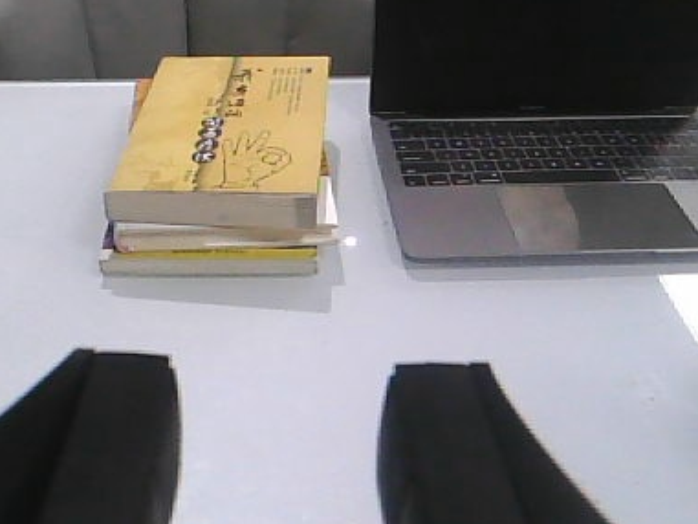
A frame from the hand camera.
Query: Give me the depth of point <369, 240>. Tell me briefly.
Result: Its depth is about 26 inches.
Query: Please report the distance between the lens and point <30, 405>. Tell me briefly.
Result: I'd estimate 4 inches.
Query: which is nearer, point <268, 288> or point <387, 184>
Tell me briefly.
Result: Point <268, 288> is closer to the camera.
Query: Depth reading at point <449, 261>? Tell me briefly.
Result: 26 inches.
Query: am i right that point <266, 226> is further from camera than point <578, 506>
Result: Yes.
